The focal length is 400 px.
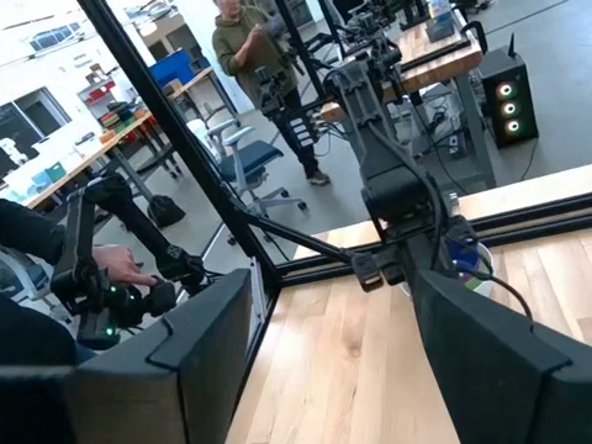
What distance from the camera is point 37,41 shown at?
4.208 meters

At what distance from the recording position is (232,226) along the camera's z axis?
880 millimetres

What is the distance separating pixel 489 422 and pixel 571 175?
906 mm

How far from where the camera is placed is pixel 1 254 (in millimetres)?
2948

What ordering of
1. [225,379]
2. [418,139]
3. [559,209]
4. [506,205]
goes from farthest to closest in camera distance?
[418,139] > [506,205] > [559,209] > [225,379]

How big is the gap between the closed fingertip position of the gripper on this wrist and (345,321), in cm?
70.3

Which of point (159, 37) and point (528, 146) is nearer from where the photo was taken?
point (528, 146)

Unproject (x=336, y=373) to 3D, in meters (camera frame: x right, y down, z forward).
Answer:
(0.070, 0.261, 0.692)

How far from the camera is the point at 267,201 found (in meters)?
3.168

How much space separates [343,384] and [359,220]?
1.971m

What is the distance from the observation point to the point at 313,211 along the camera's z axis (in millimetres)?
2952

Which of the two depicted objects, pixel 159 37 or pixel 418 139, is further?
pixel 159 37

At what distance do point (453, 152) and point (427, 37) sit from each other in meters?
0.635

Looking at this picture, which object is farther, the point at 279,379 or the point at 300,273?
the point at 300,273

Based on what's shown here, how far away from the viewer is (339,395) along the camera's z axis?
654 millimetres

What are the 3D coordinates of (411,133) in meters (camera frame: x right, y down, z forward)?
(0.813, -0.621, 2.814)

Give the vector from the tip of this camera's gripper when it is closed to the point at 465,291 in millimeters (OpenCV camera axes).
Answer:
(27, -2, -20)

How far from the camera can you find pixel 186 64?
4.834 m

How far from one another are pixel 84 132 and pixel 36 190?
685 mm

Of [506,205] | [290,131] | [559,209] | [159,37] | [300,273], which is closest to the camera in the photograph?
[559,209]

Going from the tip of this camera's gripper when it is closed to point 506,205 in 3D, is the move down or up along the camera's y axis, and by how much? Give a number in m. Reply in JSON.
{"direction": "up", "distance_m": 0.053}

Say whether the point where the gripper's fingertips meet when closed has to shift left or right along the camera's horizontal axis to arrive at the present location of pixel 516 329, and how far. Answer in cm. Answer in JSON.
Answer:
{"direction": "right", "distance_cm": 2.8}

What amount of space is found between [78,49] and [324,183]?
333.7 centimetres

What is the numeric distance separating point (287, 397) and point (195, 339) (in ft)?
2.269

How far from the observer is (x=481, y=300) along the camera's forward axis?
0.085 m

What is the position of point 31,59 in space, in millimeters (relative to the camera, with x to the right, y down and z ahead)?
(-2773, -1702, 4186)

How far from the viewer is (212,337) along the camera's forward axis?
7.4cm
